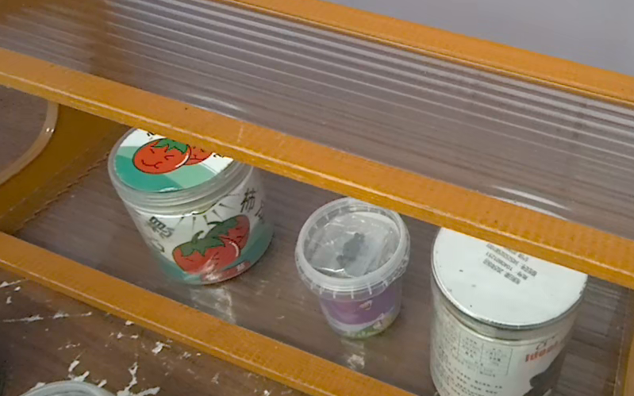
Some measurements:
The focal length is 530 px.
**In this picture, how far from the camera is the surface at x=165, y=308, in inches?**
16.2 in

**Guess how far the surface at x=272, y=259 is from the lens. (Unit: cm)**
44.6 cm

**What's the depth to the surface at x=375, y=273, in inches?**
12.7 in

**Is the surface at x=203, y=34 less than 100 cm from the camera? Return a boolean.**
True

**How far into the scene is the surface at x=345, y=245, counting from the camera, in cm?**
35.1 cm

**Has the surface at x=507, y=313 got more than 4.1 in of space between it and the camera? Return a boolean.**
True

